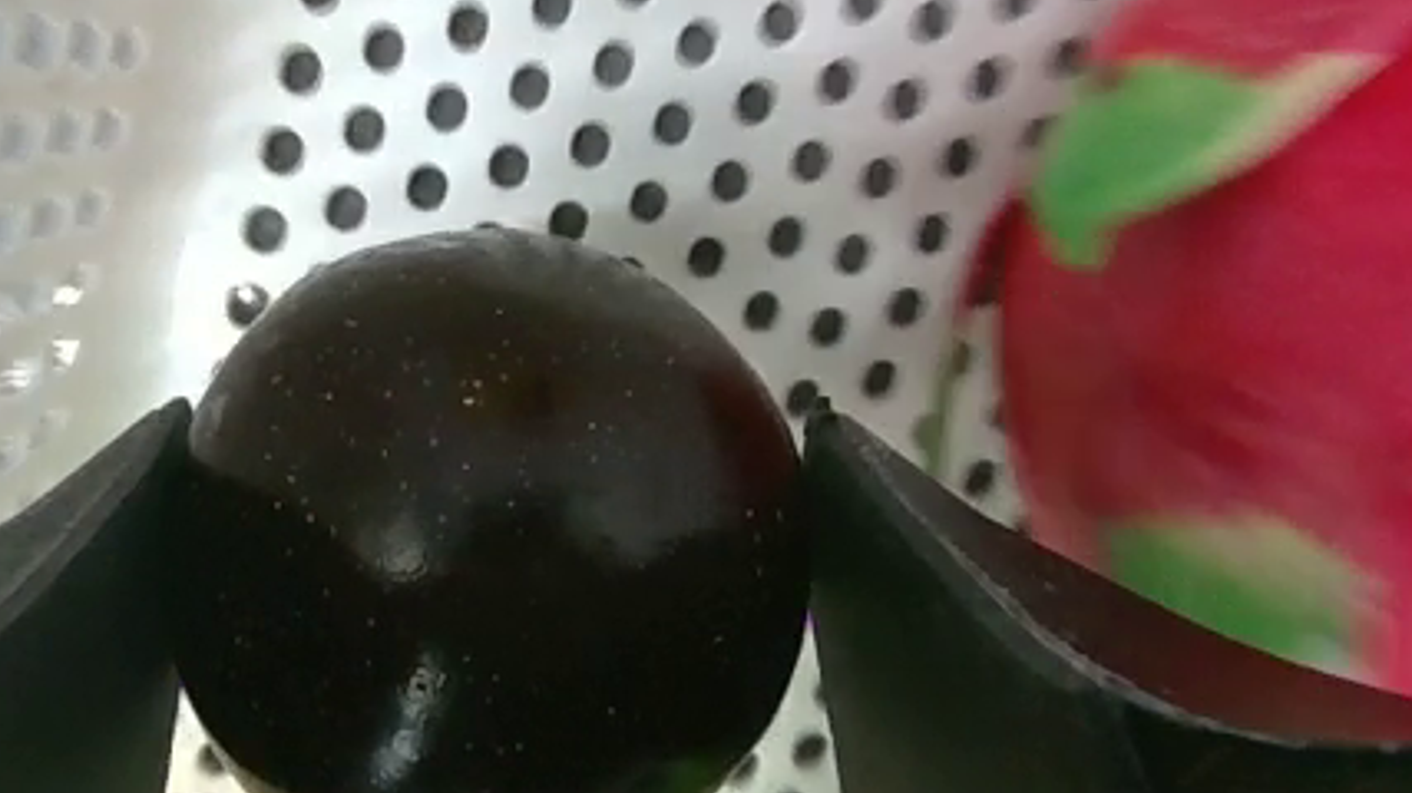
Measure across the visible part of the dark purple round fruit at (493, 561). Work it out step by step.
Actual size ≈ 5.9 cm
Opposite edges: (183, 561), (805, 561)
Size in pixels = 805 − 183 = 622 px
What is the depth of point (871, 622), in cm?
11.2
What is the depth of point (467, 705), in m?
0.11
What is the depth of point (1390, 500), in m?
0.11
